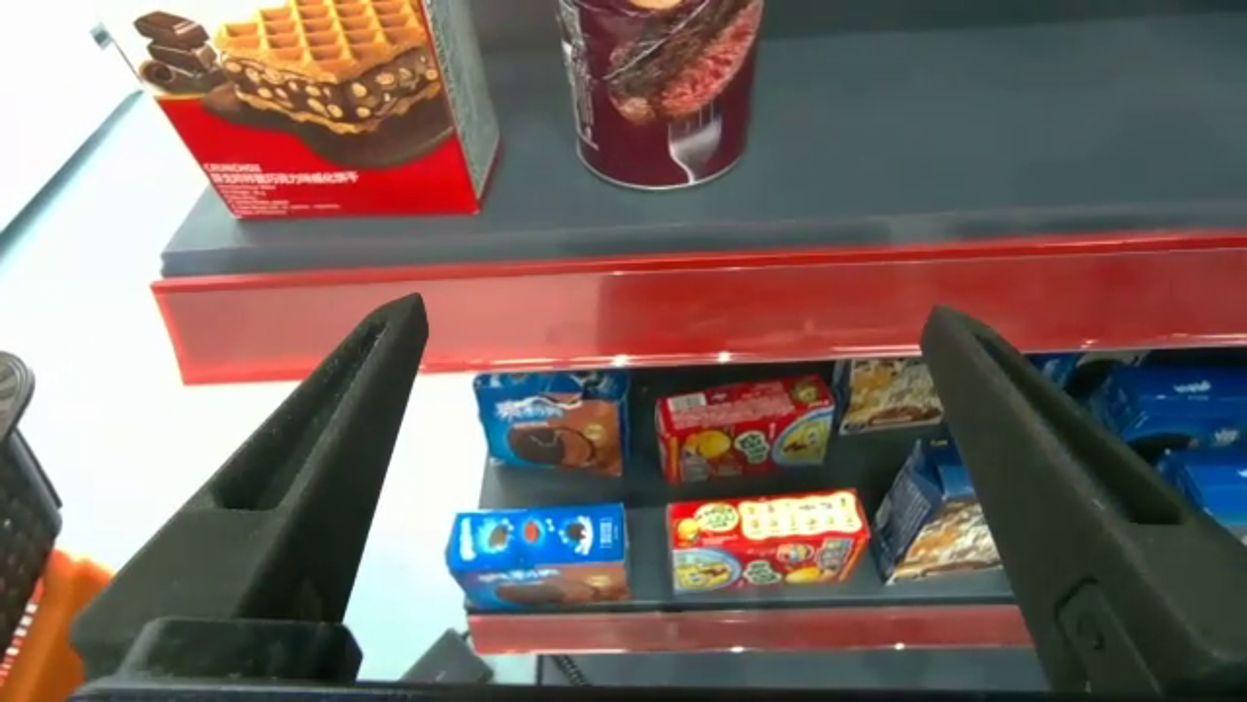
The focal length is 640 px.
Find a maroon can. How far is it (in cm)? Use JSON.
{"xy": [659, 88], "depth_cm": 21.0}
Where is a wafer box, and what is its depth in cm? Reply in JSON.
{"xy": [322, 98], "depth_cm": 20.2}
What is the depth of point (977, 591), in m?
0.531
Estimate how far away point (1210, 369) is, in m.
0.508
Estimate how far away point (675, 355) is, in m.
0.235
